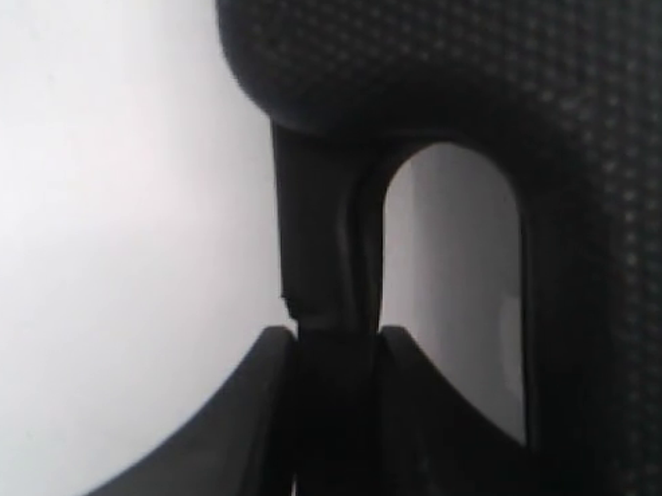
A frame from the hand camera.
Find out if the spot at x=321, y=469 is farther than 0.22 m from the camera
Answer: No
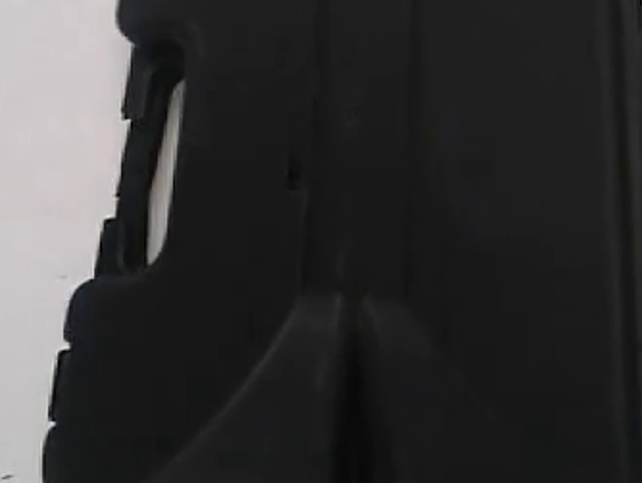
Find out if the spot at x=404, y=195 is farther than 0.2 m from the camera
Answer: Yes
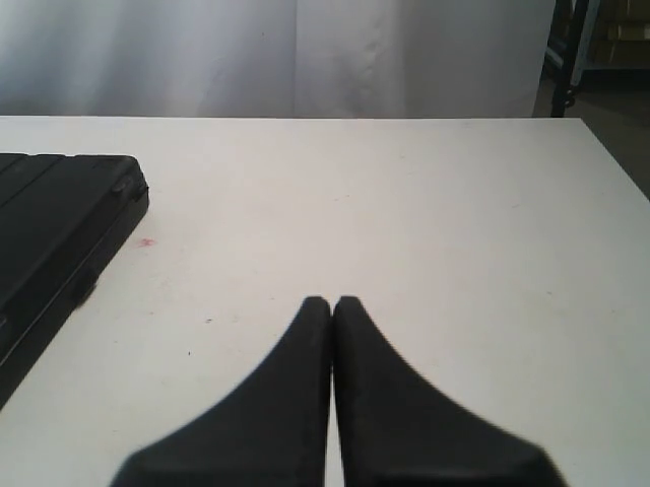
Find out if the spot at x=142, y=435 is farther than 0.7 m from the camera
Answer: No
